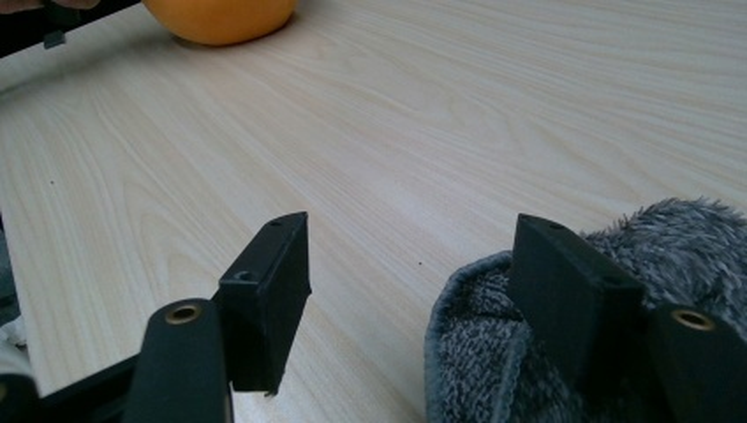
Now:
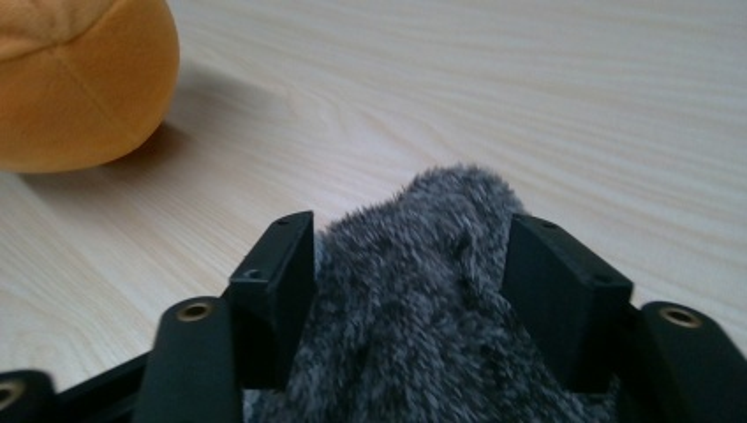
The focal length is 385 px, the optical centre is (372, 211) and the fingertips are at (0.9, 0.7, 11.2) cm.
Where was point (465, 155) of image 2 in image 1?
[668, 187]
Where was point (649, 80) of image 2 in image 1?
out of view
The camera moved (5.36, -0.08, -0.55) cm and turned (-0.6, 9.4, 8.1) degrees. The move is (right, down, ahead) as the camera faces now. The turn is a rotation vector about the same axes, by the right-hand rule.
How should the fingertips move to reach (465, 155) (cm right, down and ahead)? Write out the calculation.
In image 1: (668, 187)
Lens distortion: small
With the camera's turn undone = (668, 187) rotated by (0.6, -9.4, -8.1) degrees = (573, 152)
Disparity in x = 573 - 465 = 108 px
Pixels from centre = 573 - 372 = 201 px
Depth = (focal length * move right - pixels from centre * move ahead) / disparity = (385 * 5.36 - 201 * (-0.55)) / 108 = (2063.6 - (-110.55)) / 108 = 2174.15 / 108 = 20.1 cm
Right of the camera = (x - centre x) * depth / focal length = (465 - 372) * 20.1 / 385 = 4.9 cm
Down from the camera = (y - centre y) * depth / focal length = (155 - 211) * 20.1 / 385 = -2.9 cm
From the fingertips = (right, down, depth) - fingertips = (4.9, -2.9, 20.1) - (0.9, 0.7, 11.2) = (4.0, -3.6, 8.9) cm
Between the fingers? no
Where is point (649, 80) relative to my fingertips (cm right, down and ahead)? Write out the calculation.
In image 1: out of view, so can't triangulate
Estimated depth: about 21.4 cm
Right of the camera: about 15.6 cm
Down from the camera: about -7.4 cm
From the fingertips = (right, down, depth) - fingertips = (15.6, -7.4, 21.4) - (0.9, 0.7, 11.2) = (14.7, -8.1, 10.2) cm
Between the fingers? no
